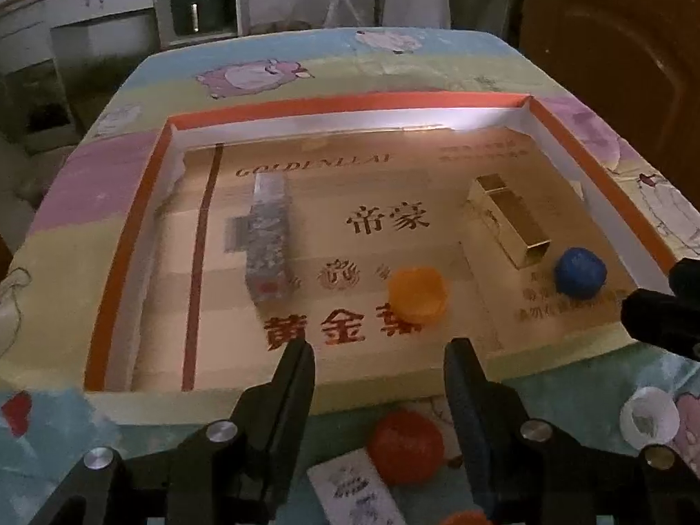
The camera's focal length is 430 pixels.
Centring the shallow cardboard tray at (125, 242) horizontally in the photo means moving it to the right.
The shallow cardboard tray at (125, 242) is placed, relative to the orange cap at (418, 294), to the left in this shot.
With respect to the red cap at (406, 447), the patterned box at (270, 239) is positioned to the left in the frame.
If the shallow cardboard tray at (125, 242) were picked up and set down at the blue cap at (581, 271), it would have traveled across the image to the right.
To place the patterned box at (270, 239) at the gold box at (515, 221), the robot would have to move it horizontally to the right in the image.
